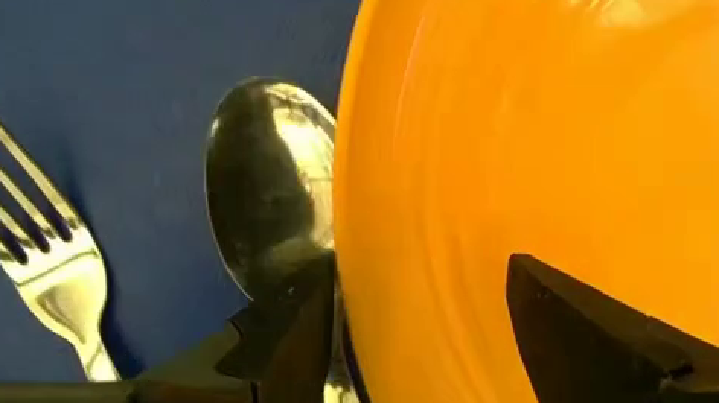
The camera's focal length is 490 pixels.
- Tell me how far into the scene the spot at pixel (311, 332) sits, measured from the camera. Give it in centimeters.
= 8
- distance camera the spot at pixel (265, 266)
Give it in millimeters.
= 121
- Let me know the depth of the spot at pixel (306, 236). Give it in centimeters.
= 12
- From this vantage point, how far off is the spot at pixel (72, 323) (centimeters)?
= 13
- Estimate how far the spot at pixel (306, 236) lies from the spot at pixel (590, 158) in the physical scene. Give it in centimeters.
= 8
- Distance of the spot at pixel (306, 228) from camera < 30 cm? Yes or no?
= yes
